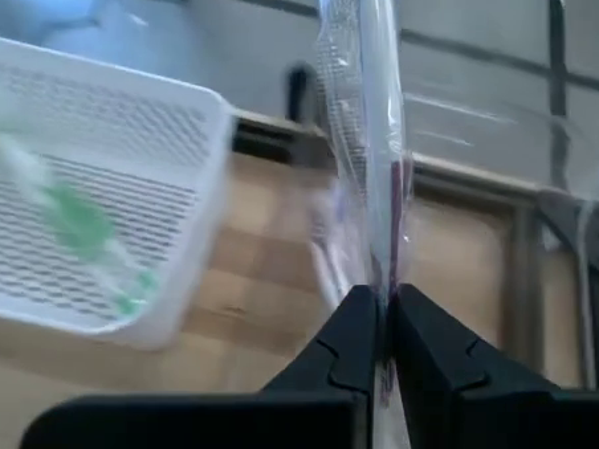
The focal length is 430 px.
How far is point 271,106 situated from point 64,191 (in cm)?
121.5

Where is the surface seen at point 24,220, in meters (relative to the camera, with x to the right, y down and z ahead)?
(-0.183, -0.003, 0.309)

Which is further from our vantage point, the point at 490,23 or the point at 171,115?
the point at 490,23

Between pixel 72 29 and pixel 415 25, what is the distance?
1.284m

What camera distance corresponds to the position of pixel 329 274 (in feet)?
0.922

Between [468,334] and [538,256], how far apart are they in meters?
0.257

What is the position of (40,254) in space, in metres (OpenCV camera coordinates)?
(-0.167, 0.020, 0.297)

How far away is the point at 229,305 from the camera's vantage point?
28.5 cm

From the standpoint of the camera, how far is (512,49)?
1.696 meters

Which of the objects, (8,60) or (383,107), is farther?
(8,60)

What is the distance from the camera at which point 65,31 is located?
158.9 cm

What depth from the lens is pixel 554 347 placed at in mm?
264

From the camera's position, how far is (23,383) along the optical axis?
26.3 cm

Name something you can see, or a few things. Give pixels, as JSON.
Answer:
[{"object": "wrapped toothbrush", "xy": [375, 147]}]

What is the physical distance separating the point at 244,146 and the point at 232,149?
10mm

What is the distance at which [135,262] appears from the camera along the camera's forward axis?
0.289 m

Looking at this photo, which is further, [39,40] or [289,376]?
[39,40]

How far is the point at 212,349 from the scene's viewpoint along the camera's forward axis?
273 millimetres
